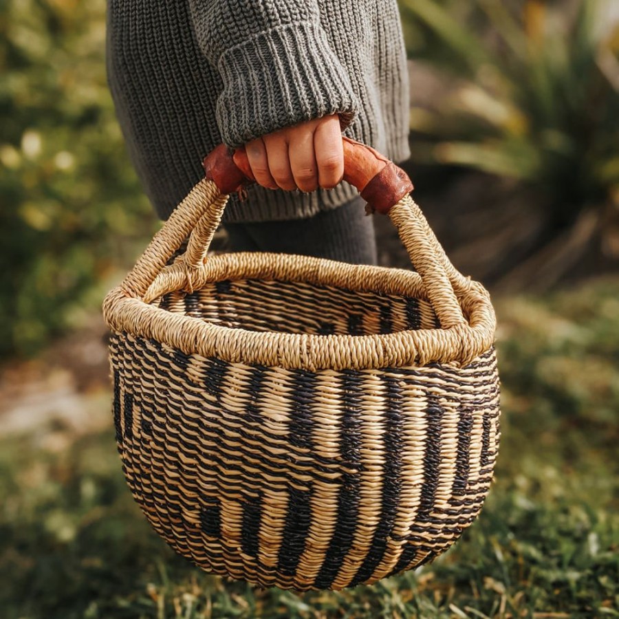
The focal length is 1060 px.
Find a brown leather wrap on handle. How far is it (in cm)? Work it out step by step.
Pixel: (356, 173)
Edge pixels: (203, 165), (410, 179)
Size in pixels = sqrt((410 - 203)^2 + (179 - 165)^2) = 207 px
Real size: about 13.2 cm
Depth = focal length * real size / size in pixels = 1060 * 13.2 / 207 = 67.6 cm
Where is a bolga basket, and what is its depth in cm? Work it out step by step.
Pixel: (303, 395)
Edge pixels: (142, 258), (461, 529)
Size in pixels = sqrt((461 - 142)^2 + (529 - 258)^2) = 419 px
Real size: about 26.4 cm
Depth = focal length * real size / size in pixels = 1060 * 26.4 / 419 = 66.8 cm
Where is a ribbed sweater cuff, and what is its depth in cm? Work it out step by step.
Pixel: (280, 83)
Edge pixels: (217, 104), (340, 64)
Size in pixels = sqrt((340 - 217)^2 + (104 - 64)^2) = 129 px
Real size: about 7.9 cm
Depth = focal length * real size / size in pixels = 1060 * 7.9 / 129 = 64.9 cm
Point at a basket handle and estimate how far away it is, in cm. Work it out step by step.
Pixel: (357, 172)
Edge pixels: (170, 216), (432, 232)
Size in pixels = sqrt((432 - 170)^2 + (232 - 216)^2) = 262 px
Real size: about 17.1 cm
Depth = focal length * real size / size in pixels = 1060 * 17.1 / 262 = 69.2 cm
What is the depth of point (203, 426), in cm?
65.1
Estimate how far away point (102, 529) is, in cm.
101.4
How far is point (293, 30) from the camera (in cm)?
65.7
